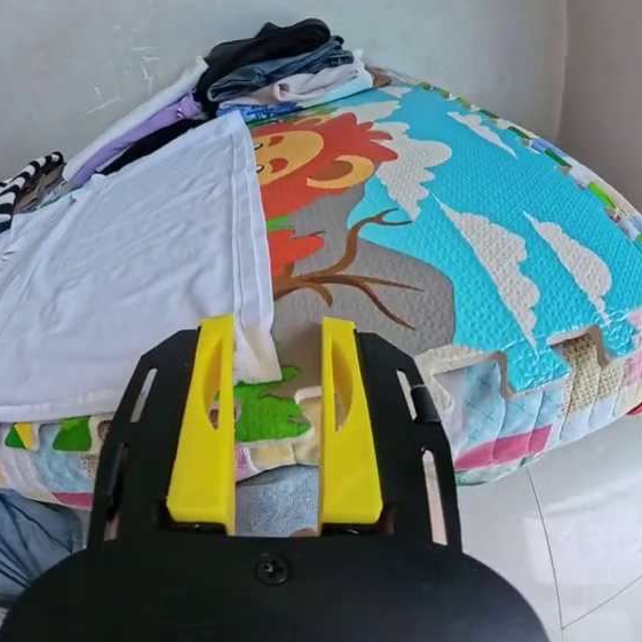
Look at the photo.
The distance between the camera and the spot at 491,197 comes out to 29.1cm.
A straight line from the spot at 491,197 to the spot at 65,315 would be 48.4cm long.
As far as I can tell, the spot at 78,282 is 34.1cm from the camera.
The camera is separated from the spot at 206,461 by 6.5cm.
